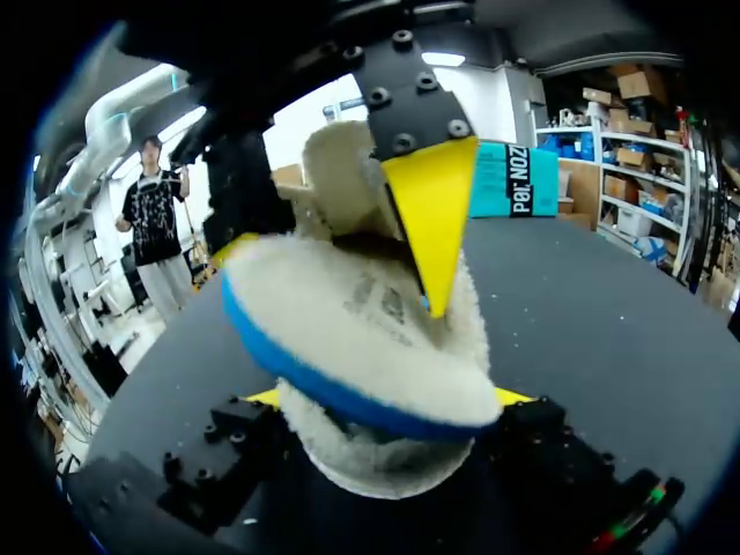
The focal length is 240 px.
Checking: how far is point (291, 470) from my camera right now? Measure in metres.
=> Estimated at 0.072 metres.
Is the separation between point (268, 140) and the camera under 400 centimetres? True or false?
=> true
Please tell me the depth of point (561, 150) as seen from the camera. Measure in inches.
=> It's roughly 84.8 inches from the lens.
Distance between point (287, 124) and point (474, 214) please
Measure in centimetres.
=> Around 320.9 centimetres, point to point.
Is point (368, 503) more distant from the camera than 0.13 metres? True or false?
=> false
